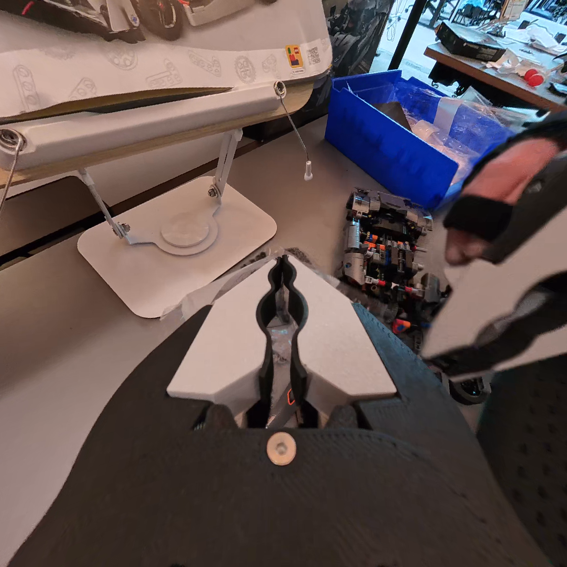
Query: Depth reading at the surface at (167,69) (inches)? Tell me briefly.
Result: About 6.2 in from the camera.
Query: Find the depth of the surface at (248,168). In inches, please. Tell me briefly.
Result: 16.9 in from the camera.
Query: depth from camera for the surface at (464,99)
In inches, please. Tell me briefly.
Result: Around 17.3 in.
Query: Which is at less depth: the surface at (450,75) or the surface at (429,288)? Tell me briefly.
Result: I'd say the surface at (429,288).
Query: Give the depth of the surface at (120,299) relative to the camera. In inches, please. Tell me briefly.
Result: Close to 10.7 in.
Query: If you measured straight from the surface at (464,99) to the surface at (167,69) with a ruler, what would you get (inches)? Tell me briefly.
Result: Roughly 21.1 in in a straight line.
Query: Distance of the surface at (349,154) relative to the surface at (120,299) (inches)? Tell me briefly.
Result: Roughly 18.8 in.
